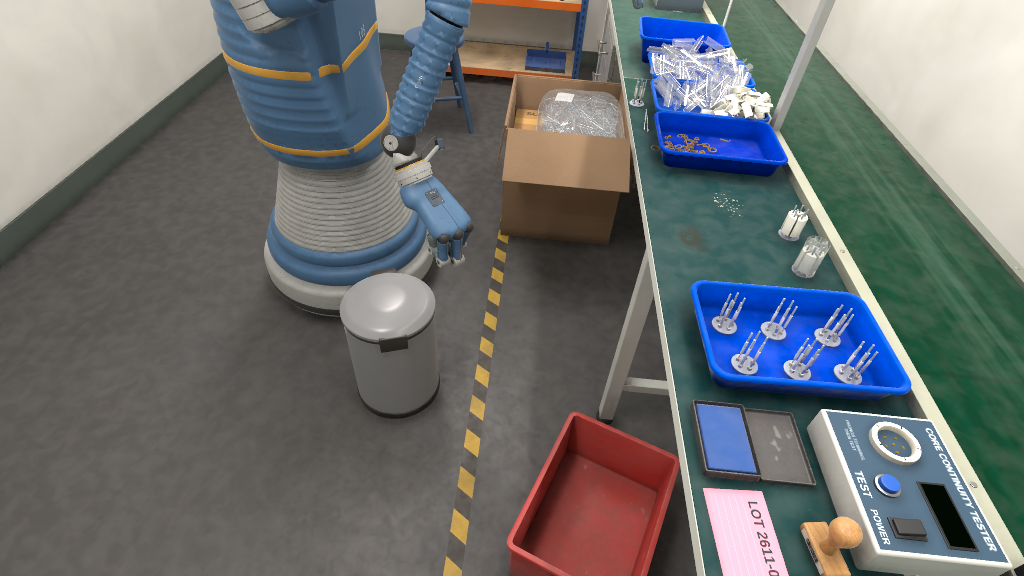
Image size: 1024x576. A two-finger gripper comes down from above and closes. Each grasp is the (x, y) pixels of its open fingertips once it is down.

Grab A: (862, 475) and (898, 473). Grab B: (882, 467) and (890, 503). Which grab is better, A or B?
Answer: B

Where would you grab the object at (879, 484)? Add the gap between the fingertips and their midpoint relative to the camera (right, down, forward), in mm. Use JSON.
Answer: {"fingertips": [[868, 487], [906, 485]], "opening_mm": 48, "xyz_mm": [451, 238, 654]}

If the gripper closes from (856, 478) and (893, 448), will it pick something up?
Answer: No

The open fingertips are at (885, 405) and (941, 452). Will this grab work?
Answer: No

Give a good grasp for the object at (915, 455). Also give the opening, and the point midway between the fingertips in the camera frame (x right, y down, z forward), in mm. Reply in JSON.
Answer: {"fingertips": [[864, 421], [923, 469]], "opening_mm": 79, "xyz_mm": [488, 200, 698]}

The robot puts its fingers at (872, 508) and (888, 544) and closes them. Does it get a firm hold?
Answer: No

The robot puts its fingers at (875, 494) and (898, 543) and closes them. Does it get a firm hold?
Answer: No

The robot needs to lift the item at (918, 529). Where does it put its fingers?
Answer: [[901, 511], [917, 547]]

